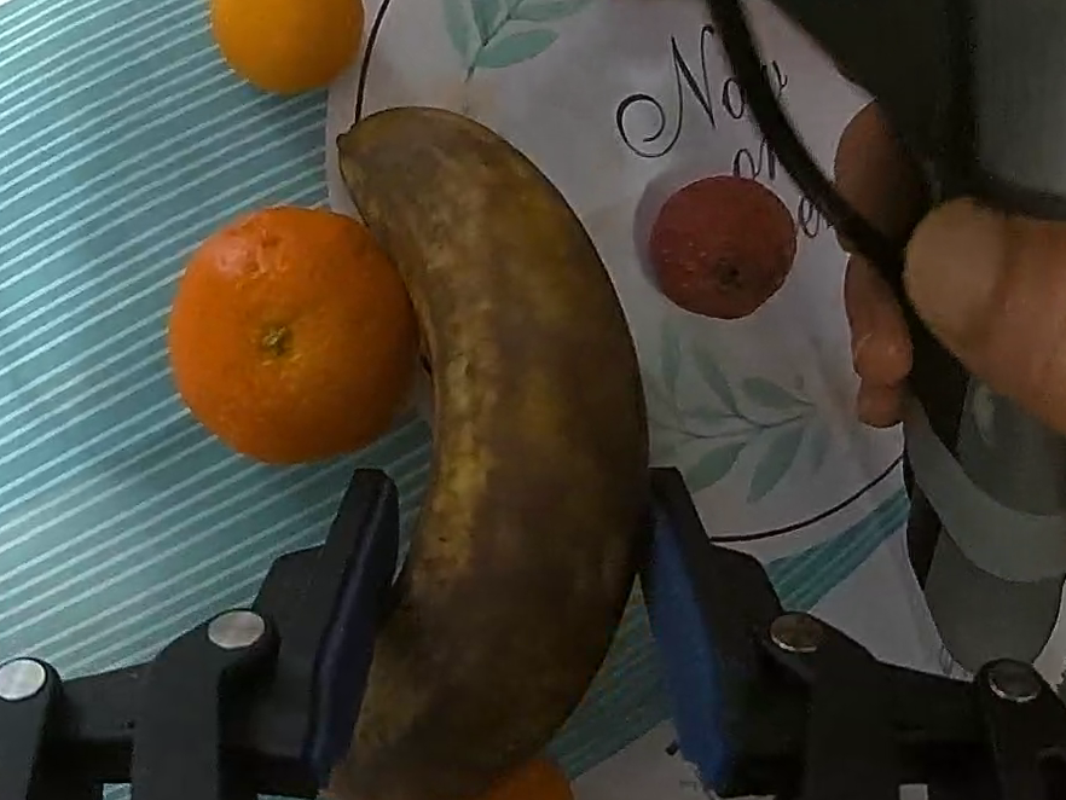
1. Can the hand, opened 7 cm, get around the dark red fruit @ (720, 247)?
yes
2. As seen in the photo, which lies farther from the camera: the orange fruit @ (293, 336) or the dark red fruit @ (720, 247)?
the dark red fruit
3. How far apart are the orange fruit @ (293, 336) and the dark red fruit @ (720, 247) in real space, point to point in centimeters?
8.7 cm
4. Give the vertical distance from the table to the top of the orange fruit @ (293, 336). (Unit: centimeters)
3.5 cm
